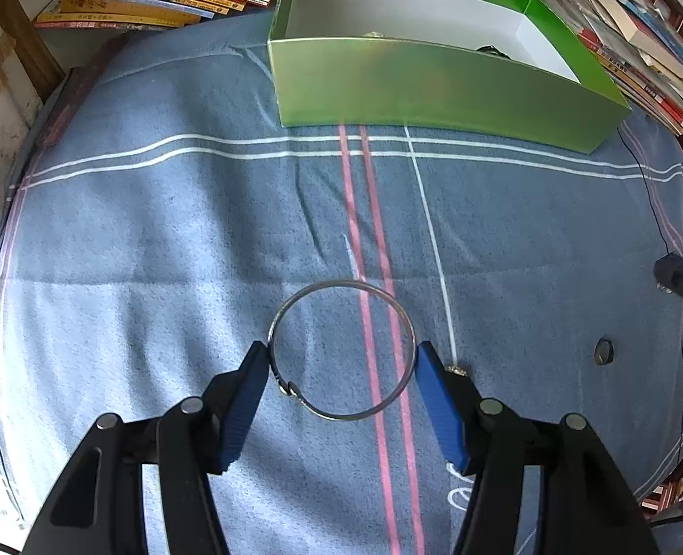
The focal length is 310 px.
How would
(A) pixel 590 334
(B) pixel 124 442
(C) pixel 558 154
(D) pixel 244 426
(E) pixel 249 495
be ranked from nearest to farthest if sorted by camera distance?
1. (B) pixel 124 442
2. (D) pixel 244 426
3. (E) pixel 249 495
4. (A) pixel 590 334
5. (C) pixel 558 154

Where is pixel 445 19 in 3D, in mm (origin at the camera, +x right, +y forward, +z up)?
(117, 236, 286)

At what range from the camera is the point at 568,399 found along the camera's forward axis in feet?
0.484

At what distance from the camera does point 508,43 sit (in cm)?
23.9

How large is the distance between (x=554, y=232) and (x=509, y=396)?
11.8cm

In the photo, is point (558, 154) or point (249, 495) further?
point (558, 154)

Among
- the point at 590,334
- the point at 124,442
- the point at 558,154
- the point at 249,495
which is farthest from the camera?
the point at 558,154

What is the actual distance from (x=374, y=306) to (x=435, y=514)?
12.9cm

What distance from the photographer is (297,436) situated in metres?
0.142

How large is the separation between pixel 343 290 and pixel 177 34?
0.336 meters

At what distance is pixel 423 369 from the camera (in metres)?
0.108

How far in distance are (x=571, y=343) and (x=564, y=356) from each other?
0.010 meters

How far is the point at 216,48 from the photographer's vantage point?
0.216 meters

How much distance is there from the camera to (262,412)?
0.475ft

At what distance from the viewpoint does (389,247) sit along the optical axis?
171 millimetres

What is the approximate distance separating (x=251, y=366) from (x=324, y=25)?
0.951 feet

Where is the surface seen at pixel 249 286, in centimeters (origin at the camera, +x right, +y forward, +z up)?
(-5.0, 16.1, -0.5)

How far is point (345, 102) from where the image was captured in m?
0.171

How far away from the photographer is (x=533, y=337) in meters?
0.159

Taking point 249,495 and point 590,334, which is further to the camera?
point 590,334

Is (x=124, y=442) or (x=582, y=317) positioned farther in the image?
(x=582, y=317)

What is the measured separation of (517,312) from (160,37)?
0.438 meters

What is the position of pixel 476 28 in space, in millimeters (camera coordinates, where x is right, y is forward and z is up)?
(156, 239, 284)
